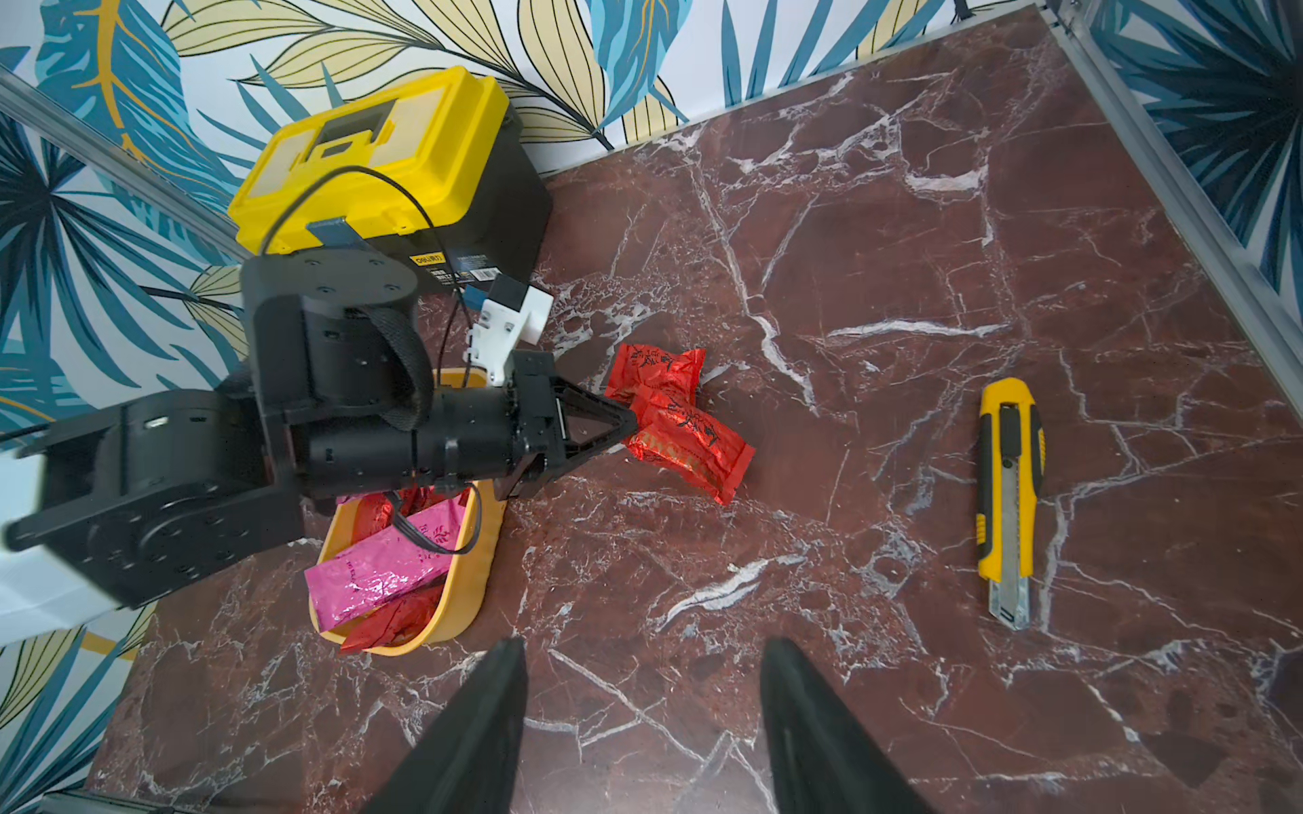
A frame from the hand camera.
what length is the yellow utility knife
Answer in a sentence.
I'd say 0.157 metres.
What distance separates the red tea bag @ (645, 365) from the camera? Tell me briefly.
Somewhere near 0.430 metres.
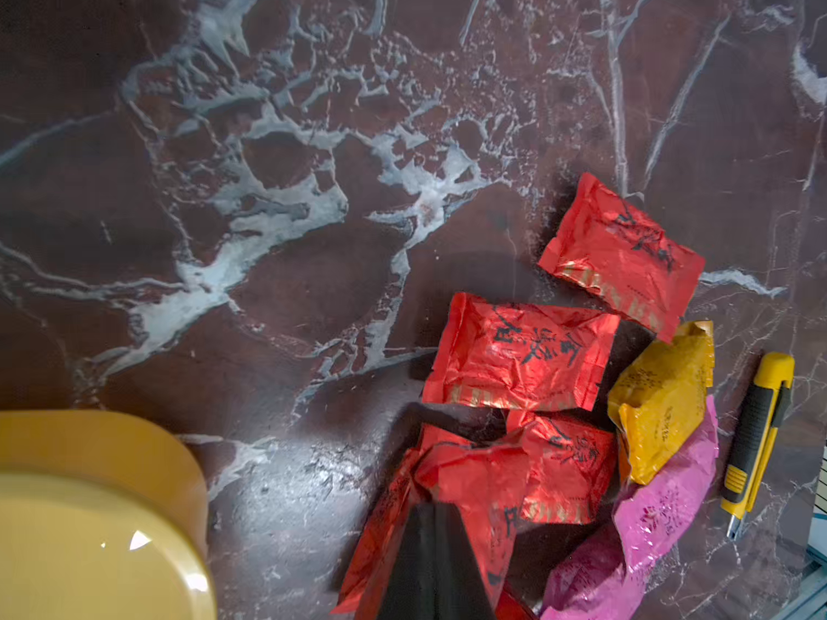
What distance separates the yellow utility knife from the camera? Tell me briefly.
Somewhere near 0.304 metres.
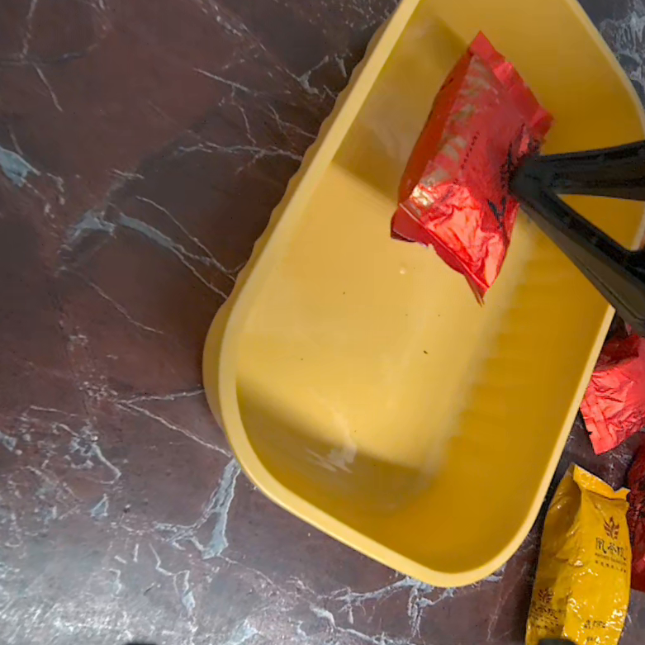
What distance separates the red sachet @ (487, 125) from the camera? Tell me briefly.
Somewhere near 0.228 metres.
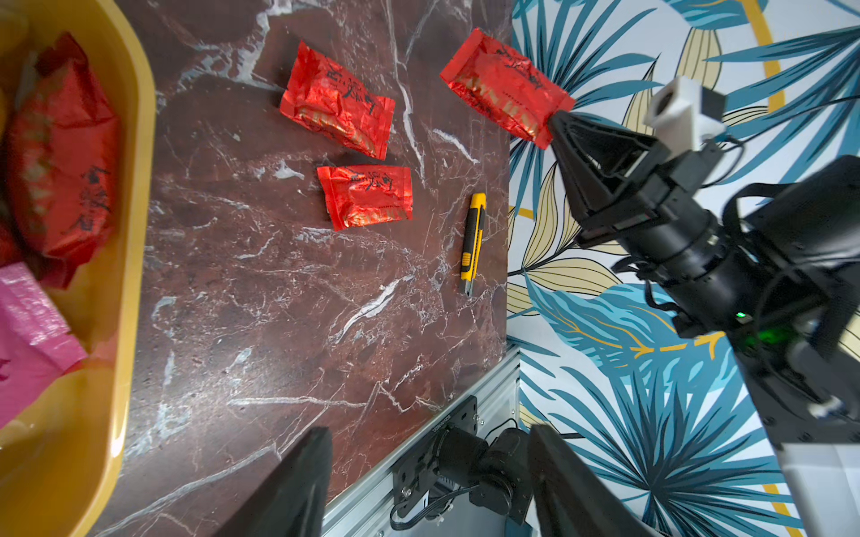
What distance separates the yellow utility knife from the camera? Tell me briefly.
Somewhere near 0.475 metres.
